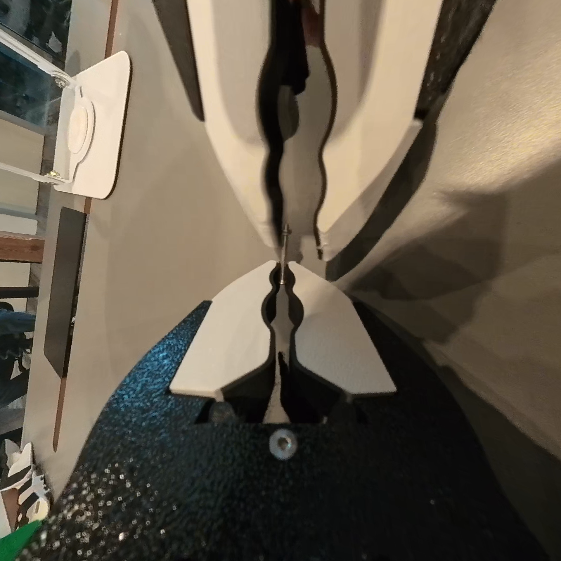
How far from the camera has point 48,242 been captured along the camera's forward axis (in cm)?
41.0

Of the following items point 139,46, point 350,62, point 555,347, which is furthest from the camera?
point 139,46

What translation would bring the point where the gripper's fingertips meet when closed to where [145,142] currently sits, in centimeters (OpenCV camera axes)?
(-14.2, -13.7, 10.4)

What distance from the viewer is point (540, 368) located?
0.091 metres

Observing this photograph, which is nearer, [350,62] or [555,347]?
[350,62]

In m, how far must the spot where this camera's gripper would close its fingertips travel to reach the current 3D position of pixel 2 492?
0.666

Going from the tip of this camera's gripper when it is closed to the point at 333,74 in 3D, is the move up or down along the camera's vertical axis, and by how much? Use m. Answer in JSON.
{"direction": "up", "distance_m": 0.049}

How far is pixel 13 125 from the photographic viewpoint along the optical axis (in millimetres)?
2445

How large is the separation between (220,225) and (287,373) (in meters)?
0.121

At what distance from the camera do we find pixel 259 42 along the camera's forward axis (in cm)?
6.8

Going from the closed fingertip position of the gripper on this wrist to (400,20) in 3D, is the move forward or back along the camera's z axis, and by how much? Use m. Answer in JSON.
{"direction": "back", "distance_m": 0.089}

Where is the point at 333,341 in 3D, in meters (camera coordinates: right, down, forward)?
(0.018, 0.020, 0.079)

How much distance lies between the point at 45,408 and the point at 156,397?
531 millimetres

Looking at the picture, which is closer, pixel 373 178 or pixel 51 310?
pixel 373 178

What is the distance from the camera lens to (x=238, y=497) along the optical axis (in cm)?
4.3

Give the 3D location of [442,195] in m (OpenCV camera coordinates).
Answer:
(0.075, -0.040, 0.109)

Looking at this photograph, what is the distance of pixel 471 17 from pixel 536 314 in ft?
0.329

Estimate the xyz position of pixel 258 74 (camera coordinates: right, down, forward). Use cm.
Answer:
(-0.7, -6.3, 7.2)

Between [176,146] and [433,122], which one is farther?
[176,146]

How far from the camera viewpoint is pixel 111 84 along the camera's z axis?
0.284 m

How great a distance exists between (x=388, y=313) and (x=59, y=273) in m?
0.484

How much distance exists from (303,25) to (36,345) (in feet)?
2.019

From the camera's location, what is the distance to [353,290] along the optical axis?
13.0 cm

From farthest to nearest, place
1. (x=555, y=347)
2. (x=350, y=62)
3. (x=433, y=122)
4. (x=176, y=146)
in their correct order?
(x=176, y=146), (x=433, y=122), (x=555, y=347), (x=350, y=62)

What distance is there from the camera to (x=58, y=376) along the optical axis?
1.218ft

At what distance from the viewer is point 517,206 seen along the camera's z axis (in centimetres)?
9.5

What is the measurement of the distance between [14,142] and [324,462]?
13.113 feet
